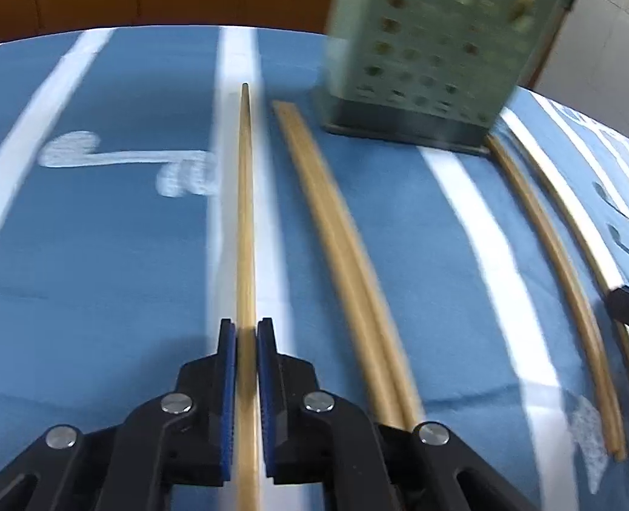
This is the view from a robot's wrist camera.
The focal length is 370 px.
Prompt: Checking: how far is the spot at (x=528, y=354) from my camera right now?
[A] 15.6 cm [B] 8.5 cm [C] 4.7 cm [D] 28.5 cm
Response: A

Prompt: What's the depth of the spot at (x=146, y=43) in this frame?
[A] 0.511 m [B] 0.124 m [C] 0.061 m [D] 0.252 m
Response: D

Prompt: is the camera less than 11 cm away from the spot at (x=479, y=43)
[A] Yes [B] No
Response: B

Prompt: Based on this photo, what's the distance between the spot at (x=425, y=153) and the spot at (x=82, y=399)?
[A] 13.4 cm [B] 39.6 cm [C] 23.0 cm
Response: C

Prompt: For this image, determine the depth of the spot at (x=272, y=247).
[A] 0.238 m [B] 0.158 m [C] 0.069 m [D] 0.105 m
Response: B

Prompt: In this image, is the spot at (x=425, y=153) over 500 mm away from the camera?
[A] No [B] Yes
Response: A

